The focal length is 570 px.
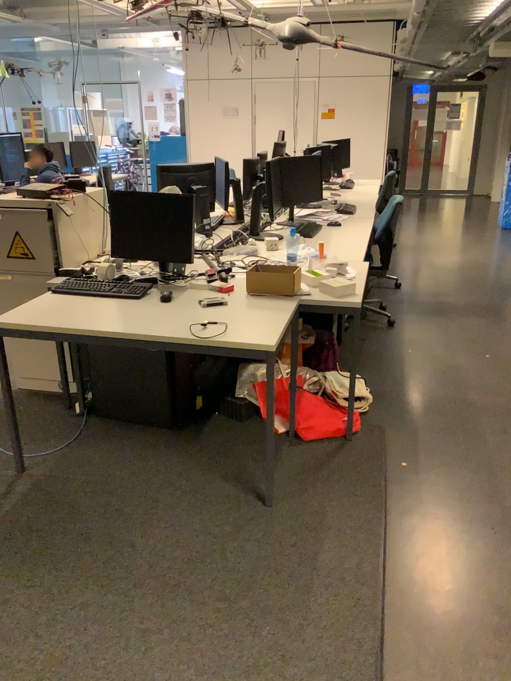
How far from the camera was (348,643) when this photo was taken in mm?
1730

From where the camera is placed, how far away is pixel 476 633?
1.77m

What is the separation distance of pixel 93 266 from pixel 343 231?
6.52 ft

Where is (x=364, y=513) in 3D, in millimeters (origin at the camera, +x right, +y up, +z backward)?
(447, -732, -2297)

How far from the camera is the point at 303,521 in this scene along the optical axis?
2.25m

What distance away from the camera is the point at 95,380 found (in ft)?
9.86

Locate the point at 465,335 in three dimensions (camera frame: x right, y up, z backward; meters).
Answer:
(1.57, -0.02, -4.21)

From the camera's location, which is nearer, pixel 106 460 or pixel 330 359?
pixel 106 460

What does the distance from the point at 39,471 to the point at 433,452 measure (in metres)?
1.85

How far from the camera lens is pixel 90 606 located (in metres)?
1.86

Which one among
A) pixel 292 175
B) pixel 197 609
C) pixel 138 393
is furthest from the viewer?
pixel 292 175

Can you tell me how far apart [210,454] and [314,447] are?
20.0 inches

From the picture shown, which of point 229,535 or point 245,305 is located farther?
point 245,305

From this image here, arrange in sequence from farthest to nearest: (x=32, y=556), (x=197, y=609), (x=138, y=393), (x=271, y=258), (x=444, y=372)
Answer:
(x=444, y=372), (x=271, y=258), (x=138, y=393), (x=32, y=556), (x=197, y=609)

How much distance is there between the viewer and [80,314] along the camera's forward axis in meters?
2.42

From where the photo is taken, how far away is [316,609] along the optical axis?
6.05 ft

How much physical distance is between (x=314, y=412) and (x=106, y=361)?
3.65 feet

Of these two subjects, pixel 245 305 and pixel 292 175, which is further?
pixel 292 175

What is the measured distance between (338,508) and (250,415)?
842 millimetres

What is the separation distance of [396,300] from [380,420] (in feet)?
7.00

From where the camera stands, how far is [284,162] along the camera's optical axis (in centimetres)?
436

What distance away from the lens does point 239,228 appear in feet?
13.4

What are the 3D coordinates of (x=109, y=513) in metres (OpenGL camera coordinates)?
(-0.59, -0.73, -2.30)
